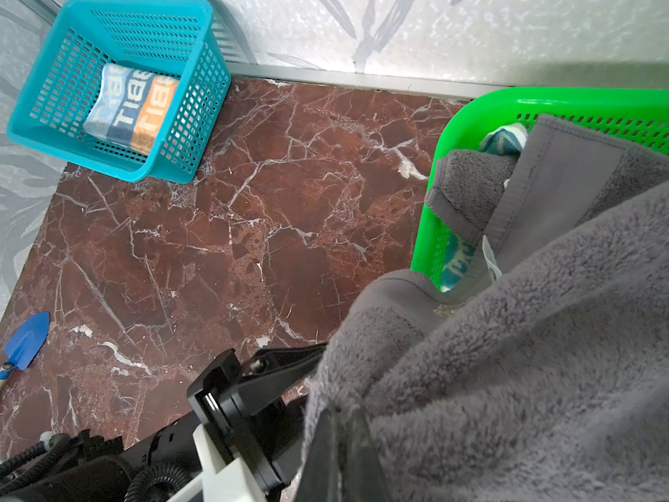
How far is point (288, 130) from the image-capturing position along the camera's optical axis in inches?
18.57

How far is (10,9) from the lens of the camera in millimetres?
543

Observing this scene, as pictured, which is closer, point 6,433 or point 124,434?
point 124,434

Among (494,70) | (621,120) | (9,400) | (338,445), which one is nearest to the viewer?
(338,445)

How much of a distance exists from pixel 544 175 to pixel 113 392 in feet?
2.082

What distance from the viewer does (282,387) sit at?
0.210 m

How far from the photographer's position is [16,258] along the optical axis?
2.100 ft

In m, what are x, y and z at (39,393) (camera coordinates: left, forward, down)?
(0.506, 0.524, 0.228)

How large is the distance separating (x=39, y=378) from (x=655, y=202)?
0.797 meters

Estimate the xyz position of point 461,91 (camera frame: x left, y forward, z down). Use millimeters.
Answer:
(-172, 407, -203)

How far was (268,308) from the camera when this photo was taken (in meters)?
0.426

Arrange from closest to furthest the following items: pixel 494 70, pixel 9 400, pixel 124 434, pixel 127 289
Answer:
pixel 494 70
pixel 124 434
pixel 127 289
pixel 9 400

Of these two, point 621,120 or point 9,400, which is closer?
point 621,120

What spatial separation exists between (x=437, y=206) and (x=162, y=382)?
45.2 centimetres

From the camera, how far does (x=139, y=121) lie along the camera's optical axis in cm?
54.5

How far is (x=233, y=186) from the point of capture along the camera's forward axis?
484 millimetres

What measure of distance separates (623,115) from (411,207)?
0.685 feet

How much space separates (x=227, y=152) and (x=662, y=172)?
1.691 ft

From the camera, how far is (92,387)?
0.492 meters

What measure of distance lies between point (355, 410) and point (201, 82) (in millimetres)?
498

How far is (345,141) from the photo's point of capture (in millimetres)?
438

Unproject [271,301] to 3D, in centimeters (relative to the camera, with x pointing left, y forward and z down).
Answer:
(8.9, 42.7, 6.6)
